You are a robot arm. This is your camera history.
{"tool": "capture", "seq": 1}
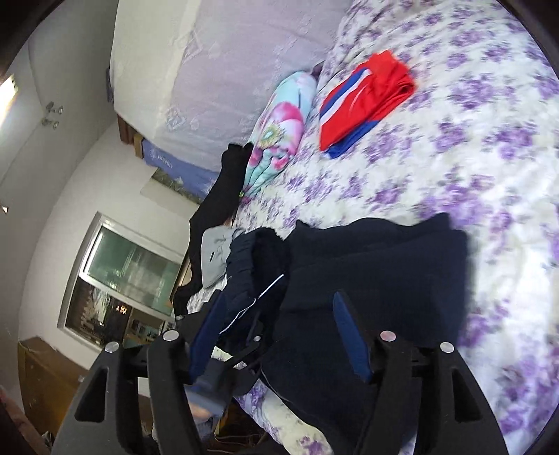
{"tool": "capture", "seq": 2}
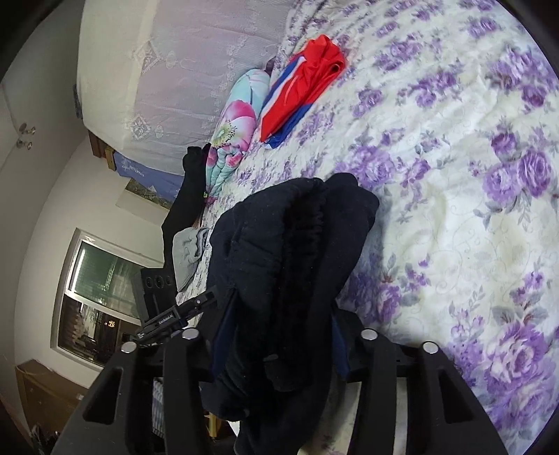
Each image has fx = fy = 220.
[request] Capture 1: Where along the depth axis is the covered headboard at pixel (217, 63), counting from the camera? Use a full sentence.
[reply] The depth of the covered headboard at pixel (217, 63) is 65 centimeters.
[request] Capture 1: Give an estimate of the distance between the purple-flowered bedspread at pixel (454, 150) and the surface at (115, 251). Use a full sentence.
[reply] The Euclidean distance from the purple-flowered bedspread at pixel (454, 150) to the surface at (115, 251) measures 225 centimeters.
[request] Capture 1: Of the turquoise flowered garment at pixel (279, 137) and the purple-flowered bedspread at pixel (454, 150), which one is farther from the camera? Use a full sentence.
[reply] Looking at the purple-flowered bedspread at pixel (454, 150) and the turquoise flowered garment at pixel (279, 137), the one further back is the turquoise flowered garment.
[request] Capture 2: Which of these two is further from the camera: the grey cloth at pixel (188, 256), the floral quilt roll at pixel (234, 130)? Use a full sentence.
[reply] Of the grey cloth at pixel (188, 256) and the floral quilt roll at pixel (234, 130), the one farther from the camera is the grey cloth.
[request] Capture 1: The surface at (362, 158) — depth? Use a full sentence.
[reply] The distance from the camera to the surface at (362, 158) comes out to 29 centimeters.
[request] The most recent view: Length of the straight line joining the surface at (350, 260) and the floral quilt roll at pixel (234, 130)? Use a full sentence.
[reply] The straight-line distance between the surface at (350, 260) and the floral quilt roll at pixel (234, 130) is 56 centimeters.
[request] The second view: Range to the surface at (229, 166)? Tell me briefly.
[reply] The depth of the surface at (229, 166) is 60 centimeters.
